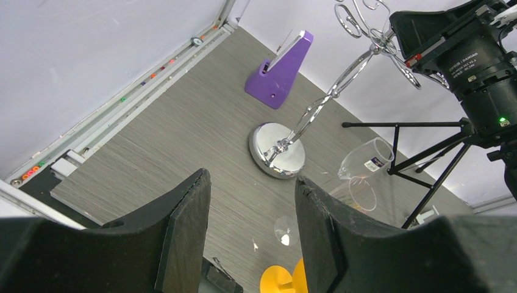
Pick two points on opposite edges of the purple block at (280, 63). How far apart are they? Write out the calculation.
Physical size ≈ 18.3 cm
Edge pixels: (259, 100), (297, 36)
Size in pixels = √((297 - 259)² + (100 - 36)²) = 74 px
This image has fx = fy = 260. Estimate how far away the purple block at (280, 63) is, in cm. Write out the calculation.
Depth = focal length · physical size / size in pixels = 260 · 18.3 / 74 = 64.3 cm
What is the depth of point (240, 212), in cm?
50.6
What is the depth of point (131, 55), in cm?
51.1
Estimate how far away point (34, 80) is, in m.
0.328
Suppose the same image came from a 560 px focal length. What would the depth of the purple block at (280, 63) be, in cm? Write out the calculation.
Depth = focal length · physical size / size in pixels = 560 · 18.3 / 74 = 138.5 cm
